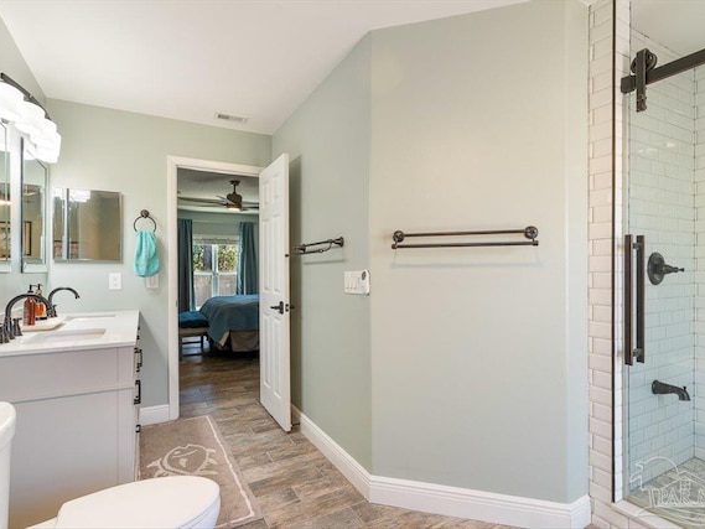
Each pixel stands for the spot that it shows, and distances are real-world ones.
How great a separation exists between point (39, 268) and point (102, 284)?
419 mm

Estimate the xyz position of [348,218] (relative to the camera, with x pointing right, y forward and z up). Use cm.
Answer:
(-2, 216, 27)

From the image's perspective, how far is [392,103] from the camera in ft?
6.30

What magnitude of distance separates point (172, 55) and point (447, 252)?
193cm

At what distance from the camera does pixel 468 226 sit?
1798 millimetres

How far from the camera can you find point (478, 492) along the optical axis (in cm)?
179

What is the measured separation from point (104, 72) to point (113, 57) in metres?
0.22

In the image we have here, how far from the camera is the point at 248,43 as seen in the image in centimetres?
208

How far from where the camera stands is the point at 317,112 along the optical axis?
8.36ft

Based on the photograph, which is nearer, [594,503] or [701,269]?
[594,503]

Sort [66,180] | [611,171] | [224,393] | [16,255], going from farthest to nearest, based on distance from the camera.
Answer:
[224,393] → [66,180] → [16,255] → [611,171]

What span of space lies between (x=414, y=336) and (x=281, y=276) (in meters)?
1.24

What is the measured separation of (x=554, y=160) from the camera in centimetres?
170

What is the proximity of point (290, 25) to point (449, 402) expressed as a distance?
208cm

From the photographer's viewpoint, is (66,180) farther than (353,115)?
Yes

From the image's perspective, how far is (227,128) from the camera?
324 cm

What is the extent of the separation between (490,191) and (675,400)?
1.59m

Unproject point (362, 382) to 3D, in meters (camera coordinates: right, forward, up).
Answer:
(0.05, 2.05, -0.65)

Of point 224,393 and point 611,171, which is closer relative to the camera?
point 611,171

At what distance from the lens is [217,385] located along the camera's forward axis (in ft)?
12.6

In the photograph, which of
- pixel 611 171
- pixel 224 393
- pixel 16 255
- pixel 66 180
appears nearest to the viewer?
pixel 611 171

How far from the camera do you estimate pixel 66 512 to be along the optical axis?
1.05m

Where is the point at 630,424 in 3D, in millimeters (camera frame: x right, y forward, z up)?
(1325, 1784, -763)
